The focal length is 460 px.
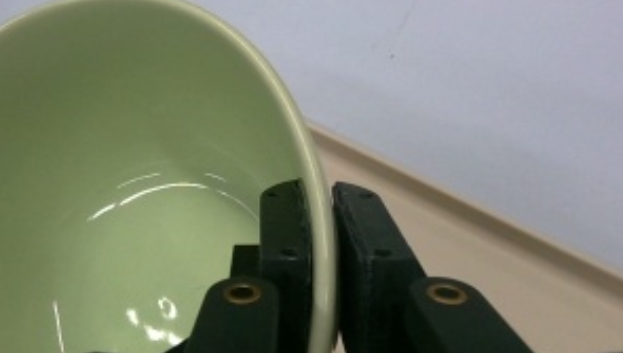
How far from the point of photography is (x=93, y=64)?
0.103 m

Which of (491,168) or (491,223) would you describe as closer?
(491,223)

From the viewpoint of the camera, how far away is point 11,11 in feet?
1.271

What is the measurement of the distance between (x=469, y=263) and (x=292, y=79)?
0.151 m

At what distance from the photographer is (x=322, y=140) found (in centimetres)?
25.0

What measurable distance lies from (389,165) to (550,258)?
0.080m

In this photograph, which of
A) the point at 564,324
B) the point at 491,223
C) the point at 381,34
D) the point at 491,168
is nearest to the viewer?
the point at 564,324

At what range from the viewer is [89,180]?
0.123 meters

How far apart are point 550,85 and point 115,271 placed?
23.4cm

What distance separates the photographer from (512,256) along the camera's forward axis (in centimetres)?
20.7

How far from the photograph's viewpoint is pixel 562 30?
0.272 meters

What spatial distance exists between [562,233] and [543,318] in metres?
0.041

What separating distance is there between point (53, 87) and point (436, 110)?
0.654 ft

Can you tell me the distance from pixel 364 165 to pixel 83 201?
147 millimetres

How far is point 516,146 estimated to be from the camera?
237 millimetres

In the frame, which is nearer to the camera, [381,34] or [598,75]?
[598,75]

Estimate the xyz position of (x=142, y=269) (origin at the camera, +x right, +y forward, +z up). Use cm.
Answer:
(-4.7, 12.2, -2.6)

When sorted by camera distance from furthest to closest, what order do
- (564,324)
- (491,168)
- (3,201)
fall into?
1. (491,168)
2. (564,324)
3. (3,201)

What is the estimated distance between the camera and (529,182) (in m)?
0.226

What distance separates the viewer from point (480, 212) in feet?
0.697

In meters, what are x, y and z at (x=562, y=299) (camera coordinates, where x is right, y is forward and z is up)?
(0.103, 0.194, -0.050)

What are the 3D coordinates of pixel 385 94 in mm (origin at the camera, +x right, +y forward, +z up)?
(42, 268, 47)

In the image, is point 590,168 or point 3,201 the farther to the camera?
point 590,168
